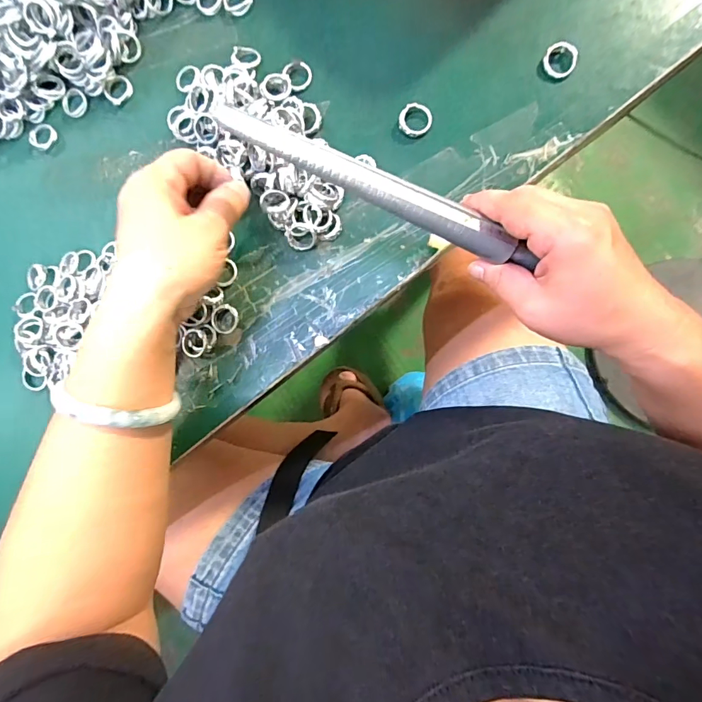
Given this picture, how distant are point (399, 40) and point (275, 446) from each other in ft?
1.458

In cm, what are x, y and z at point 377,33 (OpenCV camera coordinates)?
(1.9, -23.8, 31.9)

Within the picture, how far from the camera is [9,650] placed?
0.201 metres

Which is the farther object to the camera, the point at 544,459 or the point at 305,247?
the point at 305,247

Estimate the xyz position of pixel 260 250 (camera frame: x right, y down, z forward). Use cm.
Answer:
(-6.9, -7.6, 31.8)

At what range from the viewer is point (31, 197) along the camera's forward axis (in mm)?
348

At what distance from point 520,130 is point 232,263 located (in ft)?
0.736

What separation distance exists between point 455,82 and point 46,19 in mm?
317

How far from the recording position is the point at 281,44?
1.072 feet

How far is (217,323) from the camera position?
12.36 inches

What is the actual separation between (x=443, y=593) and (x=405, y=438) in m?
0.140

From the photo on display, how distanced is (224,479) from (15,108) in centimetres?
40.5

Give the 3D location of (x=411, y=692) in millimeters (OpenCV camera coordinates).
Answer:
(20, 117, 144)

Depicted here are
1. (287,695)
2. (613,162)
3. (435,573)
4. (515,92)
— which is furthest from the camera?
(613,162)

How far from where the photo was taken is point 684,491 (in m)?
0.170

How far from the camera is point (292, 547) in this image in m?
0.200

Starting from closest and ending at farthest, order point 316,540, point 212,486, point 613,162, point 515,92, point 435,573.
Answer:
point 435,573, point 316,540, point 515,92, point 212,486, point 613,162

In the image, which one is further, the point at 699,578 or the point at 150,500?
the point at 150,500

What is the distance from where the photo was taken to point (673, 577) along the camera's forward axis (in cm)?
15.0

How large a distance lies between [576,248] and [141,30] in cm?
37.7

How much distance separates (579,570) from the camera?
16.0 centimetres

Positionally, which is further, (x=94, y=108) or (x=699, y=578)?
(x=94, y=108)

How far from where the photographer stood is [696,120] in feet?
3.206
